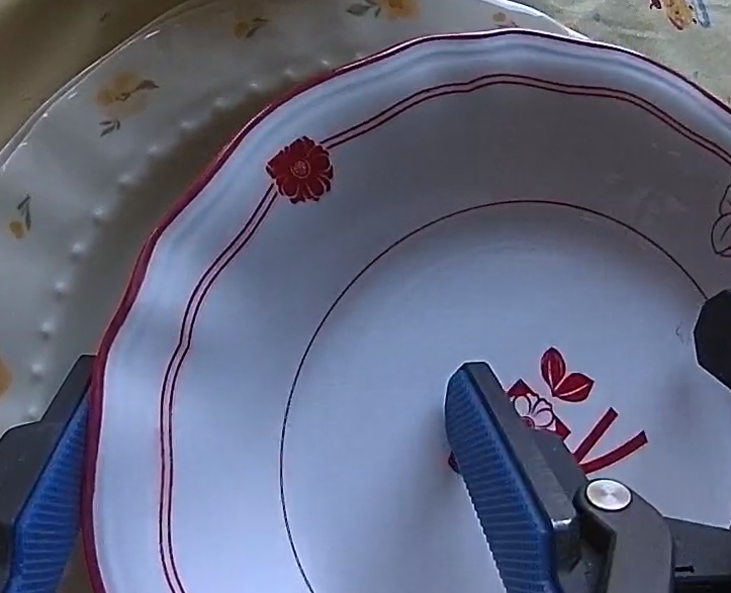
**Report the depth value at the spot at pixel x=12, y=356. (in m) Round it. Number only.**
0.11

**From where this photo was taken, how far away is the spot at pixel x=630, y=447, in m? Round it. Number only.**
0.14

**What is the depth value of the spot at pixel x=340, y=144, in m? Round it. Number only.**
0.12

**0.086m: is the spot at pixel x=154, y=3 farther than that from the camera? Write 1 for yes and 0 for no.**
1

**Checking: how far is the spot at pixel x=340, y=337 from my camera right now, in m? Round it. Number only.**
0.13

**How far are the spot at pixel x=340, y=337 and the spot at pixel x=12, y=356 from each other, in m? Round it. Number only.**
0.07

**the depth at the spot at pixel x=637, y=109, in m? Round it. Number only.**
0.13

